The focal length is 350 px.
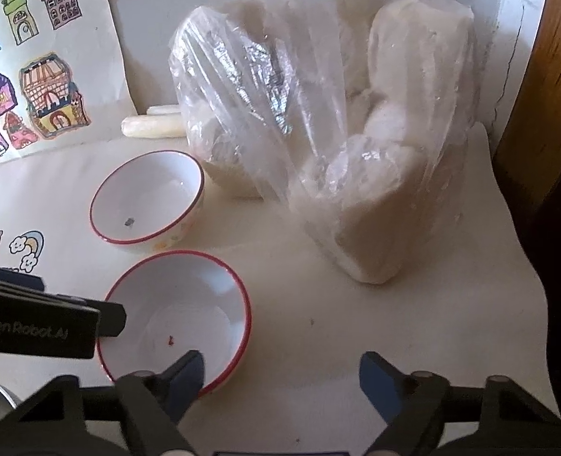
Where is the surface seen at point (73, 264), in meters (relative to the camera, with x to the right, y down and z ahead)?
(-0.167, 0.025, 0.248)

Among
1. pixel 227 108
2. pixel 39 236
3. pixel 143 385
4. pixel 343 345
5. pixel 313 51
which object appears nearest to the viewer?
pixel 143 385

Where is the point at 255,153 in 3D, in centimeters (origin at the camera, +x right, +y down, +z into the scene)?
(-1.7, -5.1, 23.5)

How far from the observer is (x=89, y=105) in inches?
12.46

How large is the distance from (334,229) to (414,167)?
5.2 cm

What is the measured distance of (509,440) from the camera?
4.9 cm

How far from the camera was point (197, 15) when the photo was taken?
0.577 ft

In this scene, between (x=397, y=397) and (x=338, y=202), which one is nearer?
(x=397, y=397)

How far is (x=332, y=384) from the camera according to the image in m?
0.18

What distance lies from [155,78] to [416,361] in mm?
324

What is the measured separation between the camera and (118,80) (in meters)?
0.30

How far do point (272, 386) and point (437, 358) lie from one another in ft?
0.32

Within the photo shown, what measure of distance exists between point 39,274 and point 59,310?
0.577 feet

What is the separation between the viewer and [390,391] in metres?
0.09

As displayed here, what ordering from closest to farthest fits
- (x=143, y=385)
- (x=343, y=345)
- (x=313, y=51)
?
(x=143, y=385)
(x=313, y=51)
(x=343, y=345)

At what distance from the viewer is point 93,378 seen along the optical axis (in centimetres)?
19.0

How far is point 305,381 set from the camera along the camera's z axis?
0.595ft

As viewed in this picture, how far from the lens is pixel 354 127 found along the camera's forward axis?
0.17 m

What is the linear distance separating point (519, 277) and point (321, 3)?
0.21 m

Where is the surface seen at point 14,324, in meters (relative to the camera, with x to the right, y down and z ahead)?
(-0.094, 0.030, 0.094)

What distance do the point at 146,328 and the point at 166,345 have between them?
1.7cm

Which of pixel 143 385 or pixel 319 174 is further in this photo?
pixel 319 174

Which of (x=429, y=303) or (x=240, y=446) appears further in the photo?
(x=429, y=303)
